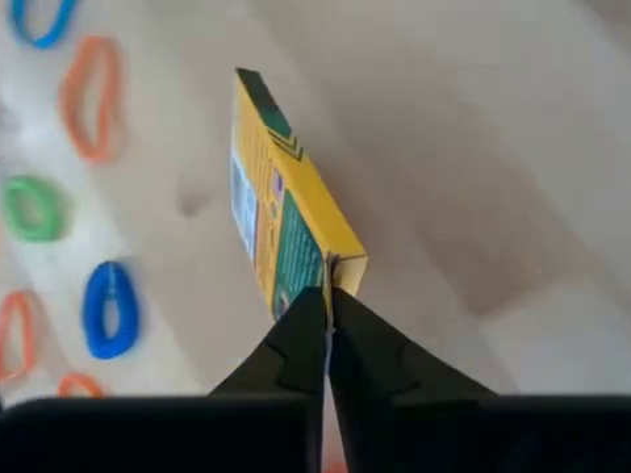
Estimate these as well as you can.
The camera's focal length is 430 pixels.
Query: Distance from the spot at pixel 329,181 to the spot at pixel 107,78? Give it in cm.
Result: 15.4
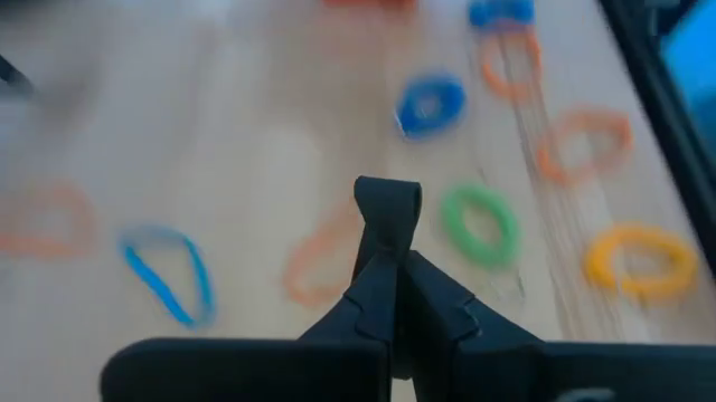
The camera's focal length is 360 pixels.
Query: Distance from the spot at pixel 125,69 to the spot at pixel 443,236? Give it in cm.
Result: 29.1
